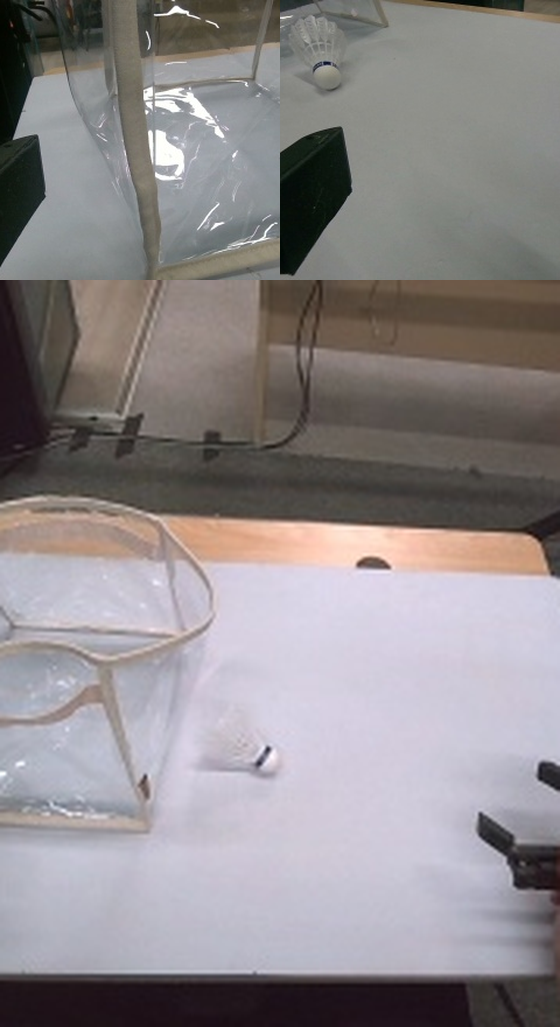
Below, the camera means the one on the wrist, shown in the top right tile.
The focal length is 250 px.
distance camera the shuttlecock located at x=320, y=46 Looks like 27.5cm.
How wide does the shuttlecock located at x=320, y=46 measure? 5.6cm, roughly.
